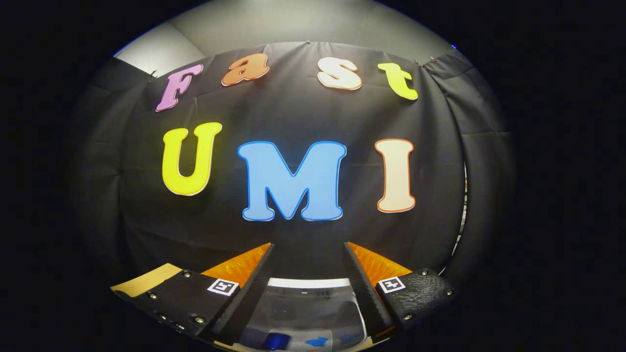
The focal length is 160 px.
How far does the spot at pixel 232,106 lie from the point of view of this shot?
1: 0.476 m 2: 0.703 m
1
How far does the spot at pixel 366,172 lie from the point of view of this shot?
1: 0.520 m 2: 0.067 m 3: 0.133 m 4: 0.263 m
1
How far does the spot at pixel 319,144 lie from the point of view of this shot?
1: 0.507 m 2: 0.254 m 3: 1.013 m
1
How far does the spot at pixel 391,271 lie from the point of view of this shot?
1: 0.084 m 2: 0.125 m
1
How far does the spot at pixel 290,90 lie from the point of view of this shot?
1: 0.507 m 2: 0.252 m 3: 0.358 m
1
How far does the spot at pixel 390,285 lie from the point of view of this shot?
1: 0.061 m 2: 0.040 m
1
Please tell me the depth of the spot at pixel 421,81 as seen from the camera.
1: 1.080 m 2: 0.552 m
2
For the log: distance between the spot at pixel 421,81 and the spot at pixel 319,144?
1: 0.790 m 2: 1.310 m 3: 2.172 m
1
